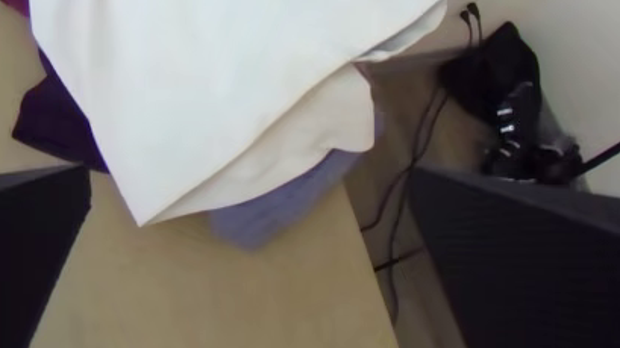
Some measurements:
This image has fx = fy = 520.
* **depth to pixel (109,156):** 31 cm.
* **pixel (270,344) depth estimate:** 37 cm.
* **farther item, pixel (449,153) vs pixel (179,339):** Pixel (449,153).
